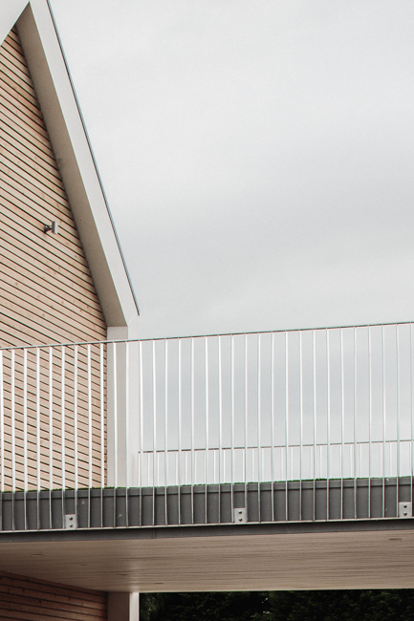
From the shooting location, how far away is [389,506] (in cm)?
878

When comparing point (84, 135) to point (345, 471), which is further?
point (84, 135)

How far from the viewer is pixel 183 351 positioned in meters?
10.2

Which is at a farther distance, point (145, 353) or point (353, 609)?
point (353, 609)

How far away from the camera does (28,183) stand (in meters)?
13.0

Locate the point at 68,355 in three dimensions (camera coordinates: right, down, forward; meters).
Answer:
(-1.37, 0.45, 13.53)

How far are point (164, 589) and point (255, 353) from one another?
4.58m

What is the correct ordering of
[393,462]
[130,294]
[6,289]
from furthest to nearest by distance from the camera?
[130,294], [6,289], [393,462]

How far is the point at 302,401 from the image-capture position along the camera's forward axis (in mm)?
9933

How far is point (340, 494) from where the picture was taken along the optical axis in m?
8.87

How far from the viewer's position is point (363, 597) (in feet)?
68.2

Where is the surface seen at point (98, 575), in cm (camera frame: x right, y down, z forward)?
(-96, 234, 1193)

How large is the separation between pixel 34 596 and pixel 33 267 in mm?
3080

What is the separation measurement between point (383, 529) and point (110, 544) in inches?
78.0

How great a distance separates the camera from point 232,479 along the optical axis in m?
9.33

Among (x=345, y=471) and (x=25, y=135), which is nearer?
(x=345, y=471)

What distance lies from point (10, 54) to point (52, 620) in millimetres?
5265

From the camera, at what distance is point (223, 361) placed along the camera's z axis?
10.1 m

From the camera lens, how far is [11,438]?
11.4m

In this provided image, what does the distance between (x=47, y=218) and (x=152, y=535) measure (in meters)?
4.96

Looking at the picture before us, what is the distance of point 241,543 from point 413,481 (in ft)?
4.89

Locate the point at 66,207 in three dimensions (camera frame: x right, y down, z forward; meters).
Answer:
(-1.43, -1.04, 13.93)

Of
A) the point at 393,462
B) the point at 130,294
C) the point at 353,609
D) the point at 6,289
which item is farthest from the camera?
the point at 353,609
